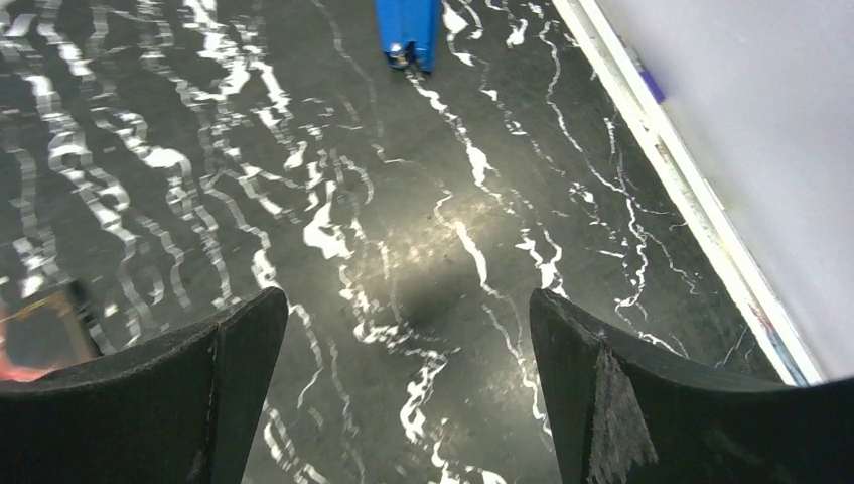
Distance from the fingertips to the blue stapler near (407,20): 9.2in.
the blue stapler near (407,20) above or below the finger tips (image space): Above.
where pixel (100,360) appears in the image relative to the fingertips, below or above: Below.
